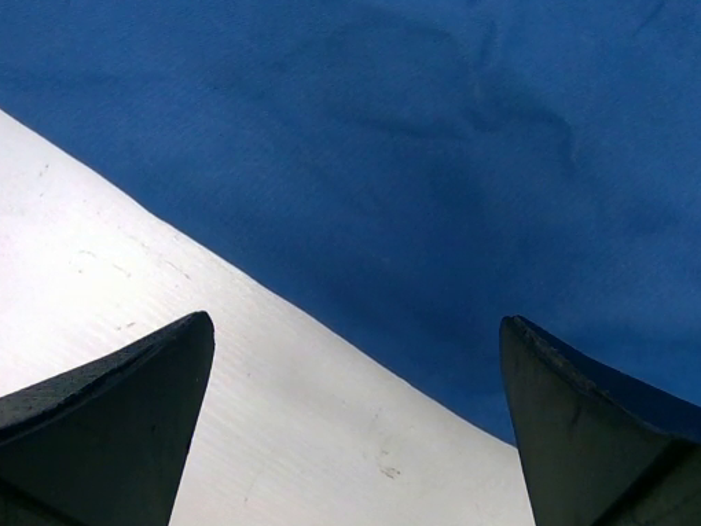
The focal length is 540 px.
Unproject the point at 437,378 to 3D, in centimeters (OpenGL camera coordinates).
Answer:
(3.9, -5.2, -24.2)

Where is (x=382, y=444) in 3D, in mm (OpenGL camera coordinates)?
(16, -87, -258)

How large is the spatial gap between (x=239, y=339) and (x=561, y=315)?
0.14m

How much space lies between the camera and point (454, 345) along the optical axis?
23.6cm

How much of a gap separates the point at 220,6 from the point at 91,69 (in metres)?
0.06

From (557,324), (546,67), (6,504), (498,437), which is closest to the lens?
(6,504)

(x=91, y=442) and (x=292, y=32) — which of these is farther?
(x=292, y=32)

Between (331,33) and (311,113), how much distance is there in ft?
0.10

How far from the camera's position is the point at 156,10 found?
8.14 inches

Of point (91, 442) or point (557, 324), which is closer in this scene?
point (91, 442)

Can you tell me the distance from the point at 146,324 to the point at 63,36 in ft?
0.41

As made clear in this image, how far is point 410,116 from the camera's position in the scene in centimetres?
20.8

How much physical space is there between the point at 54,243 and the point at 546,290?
0.709 feet

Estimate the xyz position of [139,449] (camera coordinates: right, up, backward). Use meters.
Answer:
(-0.041, -0.036, -0.106)

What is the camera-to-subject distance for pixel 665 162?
202mm

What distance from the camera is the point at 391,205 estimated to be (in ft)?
0.72

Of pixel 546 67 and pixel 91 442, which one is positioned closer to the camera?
pixel 91 442

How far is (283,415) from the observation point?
0.852 feet

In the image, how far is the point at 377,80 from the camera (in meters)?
0.20

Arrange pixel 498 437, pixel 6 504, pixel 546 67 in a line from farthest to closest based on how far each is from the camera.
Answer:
pixel 498 437, pixel 546 67, pixel 6 504

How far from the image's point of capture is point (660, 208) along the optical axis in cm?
20.7

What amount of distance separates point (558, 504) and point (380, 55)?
16.3cm

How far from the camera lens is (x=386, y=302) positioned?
233mm
